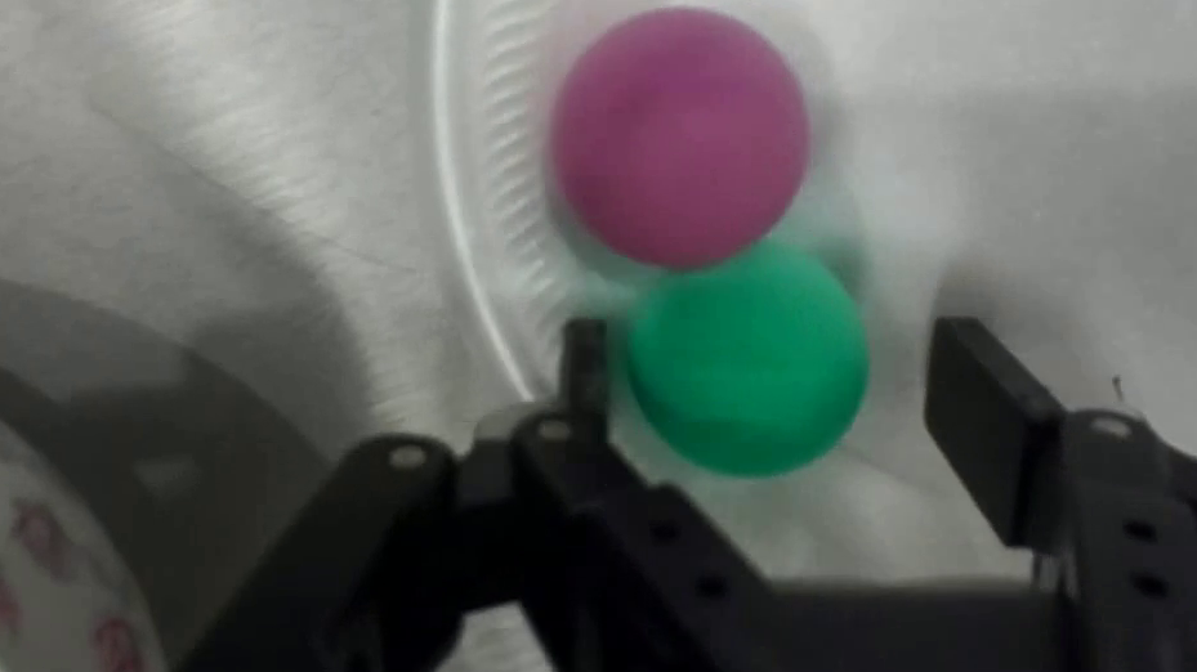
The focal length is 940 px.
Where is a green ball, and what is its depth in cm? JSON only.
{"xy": [747, 389], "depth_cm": 15.1}
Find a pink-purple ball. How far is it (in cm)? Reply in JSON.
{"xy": [679, 137], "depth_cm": 13.8}
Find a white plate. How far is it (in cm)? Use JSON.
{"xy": [501, 104], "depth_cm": 16.4}
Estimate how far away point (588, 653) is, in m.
0.104
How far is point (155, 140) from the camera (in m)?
0.178
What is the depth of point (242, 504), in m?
0.200
